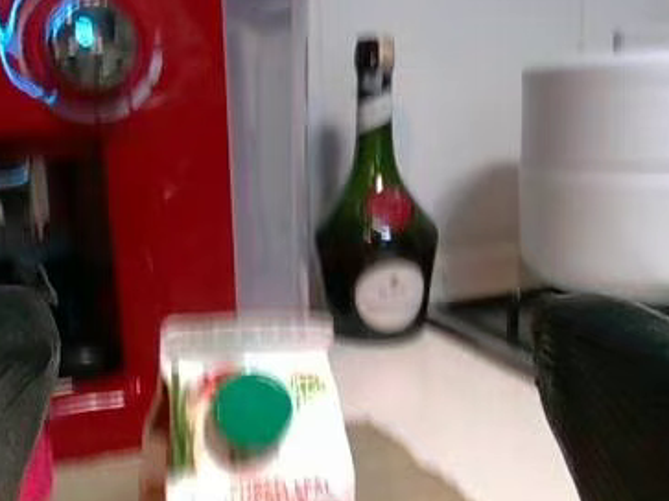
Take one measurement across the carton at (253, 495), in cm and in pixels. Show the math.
Actual size ≈ 7.8 cm
Opposite edges: (141, 498), (354, 493)
Size in pixels = √((354 - 141)² + (498 - 493)²) = 213 px
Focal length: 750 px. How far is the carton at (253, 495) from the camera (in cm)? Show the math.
Depth = focal length × actual size / size in pixels = 750 × 7.8 / 213 = 27.5 cm
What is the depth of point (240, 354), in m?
0.277
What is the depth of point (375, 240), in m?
0.592
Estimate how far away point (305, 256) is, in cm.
49.5
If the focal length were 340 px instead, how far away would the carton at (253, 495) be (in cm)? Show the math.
Depth = focal length × actual size / size in pixels = 340 × 7.8 / 213 = 12.5 cm
